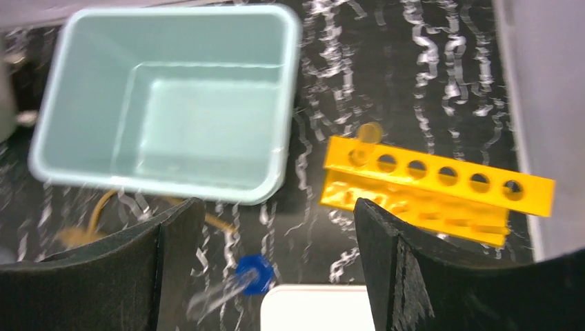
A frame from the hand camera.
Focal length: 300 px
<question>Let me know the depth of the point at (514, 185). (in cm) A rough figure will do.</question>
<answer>31 cm.</answer>
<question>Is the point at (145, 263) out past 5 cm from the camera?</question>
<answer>Yes.</answer>
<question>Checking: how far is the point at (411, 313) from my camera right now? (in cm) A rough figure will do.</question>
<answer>8 cm.</answer>
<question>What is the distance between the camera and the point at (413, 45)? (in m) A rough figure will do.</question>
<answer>0.44 m.</answer>
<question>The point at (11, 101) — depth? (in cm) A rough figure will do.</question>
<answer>47 cm.</answer>
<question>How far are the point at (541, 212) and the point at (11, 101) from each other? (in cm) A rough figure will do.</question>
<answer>73 cm.</answer>
